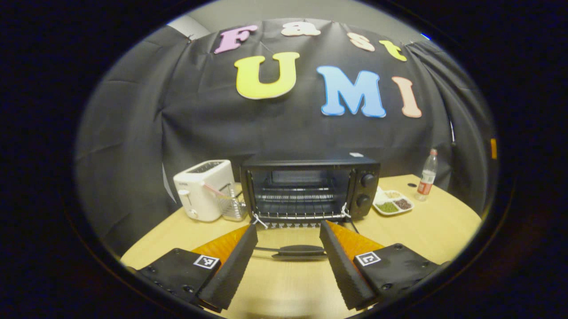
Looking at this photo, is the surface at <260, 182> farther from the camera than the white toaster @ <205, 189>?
yep

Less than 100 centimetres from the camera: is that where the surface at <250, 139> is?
yep

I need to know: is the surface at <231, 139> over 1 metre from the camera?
nope

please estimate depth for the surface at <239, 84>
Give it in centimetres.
58.6 centimetres

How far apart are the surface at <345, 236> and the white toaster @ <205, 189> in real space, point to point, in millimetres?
387 millimetres

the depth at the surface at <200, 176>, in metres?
0.364 metres

